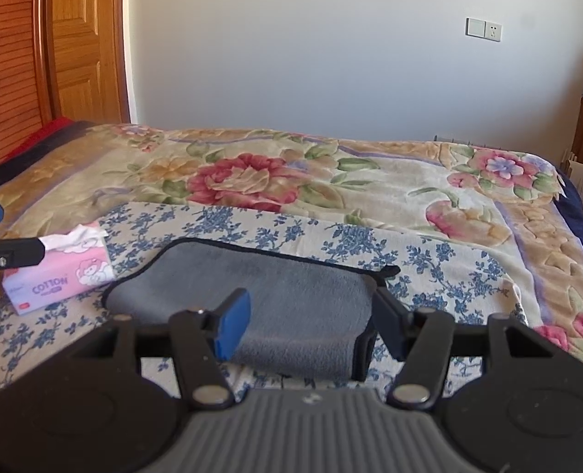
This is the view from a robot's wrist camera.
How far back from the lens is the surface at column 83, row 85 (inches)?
approx. 54.7 inches
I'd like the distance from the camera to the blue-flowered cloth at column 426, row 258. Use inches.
approx. 17.3 inches
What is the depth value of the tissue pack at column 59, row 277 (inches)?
approx. 13.3 inches
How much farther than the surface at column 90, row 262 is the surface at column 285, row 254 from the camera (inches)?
approx. 3.9 inches
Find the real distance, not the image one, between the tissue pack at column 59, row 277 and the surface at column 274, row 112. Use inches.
approx. 56.9 inches
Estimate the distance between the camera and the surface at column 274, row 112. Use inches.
approx. 63.2 inches
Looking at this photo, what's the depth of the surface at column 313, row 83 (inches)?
approx. 58.2 inches
